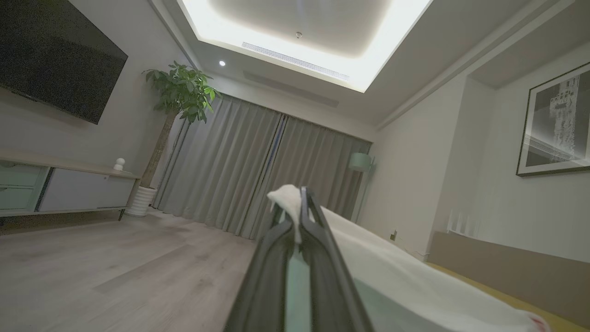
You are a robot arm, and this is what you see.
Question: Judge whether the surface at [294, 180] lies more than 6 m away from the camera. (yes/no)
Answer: no

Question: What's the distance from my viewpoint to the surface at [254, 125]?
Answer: 3.59 m

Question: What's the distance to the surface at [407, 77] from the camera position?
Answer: 2.35 m

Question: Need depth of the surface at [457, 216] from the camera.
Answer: 1.58 m

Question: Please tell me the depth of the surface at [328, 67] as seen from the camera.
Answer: 2.81 m

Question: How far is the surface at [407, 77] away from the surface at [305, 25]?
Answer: 1.20 m

